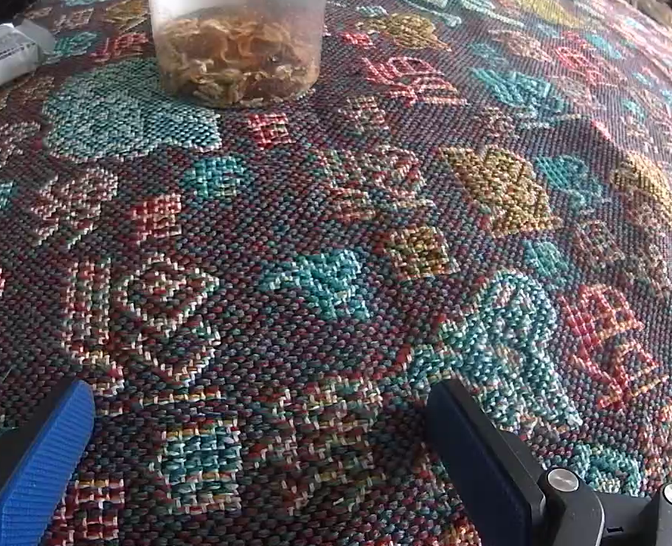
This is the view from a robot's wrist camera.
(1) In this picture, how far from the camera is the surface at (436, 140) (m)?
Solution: 0.191m.
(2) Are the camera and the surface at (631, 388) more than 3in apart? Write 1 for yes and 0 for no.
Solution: 1
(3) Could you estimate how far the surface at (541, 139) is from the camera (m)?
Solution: 0.205m.
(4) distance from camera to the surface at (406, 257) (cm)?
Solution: 14.9cm.
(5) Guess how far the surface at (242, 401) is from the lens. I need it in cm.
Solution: 11.3cm.
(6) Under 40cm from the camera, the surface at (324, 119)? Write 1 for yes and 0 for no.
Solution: 1
